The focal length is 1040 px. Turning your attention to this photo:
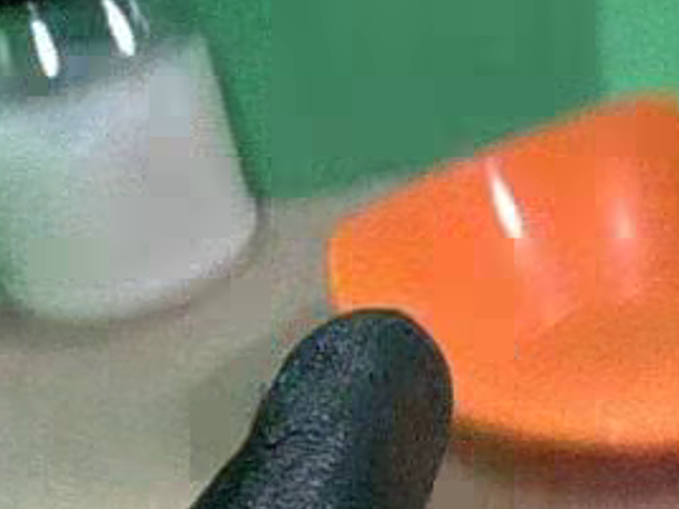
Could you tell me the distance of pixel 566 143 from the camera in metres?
0.397

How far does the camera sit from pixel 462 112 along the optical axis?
49.0cm

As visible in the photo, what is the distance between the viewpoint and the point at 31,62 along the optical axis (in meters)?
0.395

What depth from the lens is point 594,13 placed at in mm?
461

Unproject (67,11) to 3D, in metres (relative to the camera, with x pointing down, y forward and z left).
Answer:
(-0.085, 0.389, 0.094)

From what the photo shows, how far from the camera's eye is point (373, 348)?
0.282 feet

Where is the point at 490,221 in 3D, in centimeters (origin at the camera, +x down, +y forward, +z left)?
(-1.2, 38.2, -5.6)

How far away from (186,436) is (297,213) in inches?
6.19

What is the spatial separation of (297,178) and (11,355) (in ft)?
0.502

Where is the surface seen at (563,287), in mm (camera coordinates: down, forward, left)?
(12, 381, -84)

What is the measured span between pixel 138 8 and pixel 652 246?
0.698ft

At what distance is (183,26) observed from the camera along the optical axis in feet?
1.439

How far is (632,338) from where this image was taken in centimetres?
35.7

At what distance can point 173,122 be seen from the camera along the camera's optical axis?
423mm

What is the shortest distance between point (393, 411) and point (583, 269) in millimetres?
314

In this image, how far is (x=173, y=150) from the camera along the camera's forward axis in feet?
1.392

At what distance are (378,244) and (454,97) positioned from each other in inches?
6.13

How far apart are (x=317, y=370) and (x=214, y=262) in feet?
1.204
